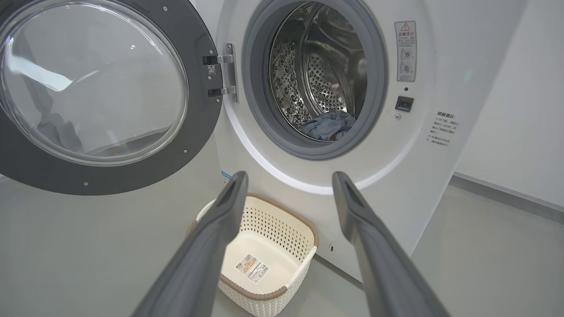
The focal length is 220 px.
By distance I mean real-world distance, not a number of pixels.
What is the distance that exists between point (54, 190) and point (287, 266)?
50.2 centimetres

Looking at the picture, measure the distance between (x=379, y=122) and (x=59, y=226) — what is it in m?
0.944

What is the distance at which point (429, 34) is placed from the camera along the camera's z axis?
256 mm

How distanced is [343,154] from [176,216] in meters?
0.574

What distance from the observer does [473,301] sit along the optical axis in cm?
48.7

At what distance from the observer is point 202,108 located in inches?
18.76

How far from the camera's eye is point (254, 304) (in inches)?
15.69

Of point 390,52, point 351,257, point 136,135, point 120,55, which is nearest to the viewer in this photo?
point 390,52

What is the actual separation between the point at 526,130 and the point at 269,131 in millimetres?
828

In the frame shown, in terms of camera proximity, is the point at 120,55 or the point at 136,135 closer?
the point at 120,55

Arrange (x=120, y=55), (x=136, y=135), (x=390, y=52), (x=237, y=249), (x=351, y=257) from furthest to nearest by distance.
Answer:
(x=237, y=249) → (x=351, y=257) → (x=136, y=135) → (x=120, y=55) → (x=390, y=52)

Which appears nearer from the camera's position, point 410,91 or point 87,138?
point 410,91

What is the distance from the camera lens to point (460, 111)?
0.262 m

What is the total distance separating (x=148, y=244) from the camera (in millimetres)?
609

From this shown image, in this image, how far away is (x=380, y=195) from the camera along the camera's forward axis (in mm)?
375

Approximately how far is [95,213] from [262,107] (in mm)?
672

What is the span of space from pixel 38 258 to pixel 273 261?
2.096ft

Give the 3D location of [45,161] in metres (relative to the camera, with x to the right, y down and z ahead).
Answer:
(-0.384, 0.008, 0.342)

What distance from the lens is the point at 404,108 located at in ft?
1.030

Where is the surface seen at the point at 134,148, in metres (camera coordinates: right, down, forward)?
(-0.277, -0.015, 0.412)

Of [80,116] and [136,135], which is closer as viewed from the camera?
[80,116]

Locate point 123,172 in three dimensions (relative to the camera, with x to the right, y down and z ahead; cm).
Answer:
(-31.0, 3.2, 42.8)

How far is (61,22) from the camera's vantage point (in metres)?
0.291
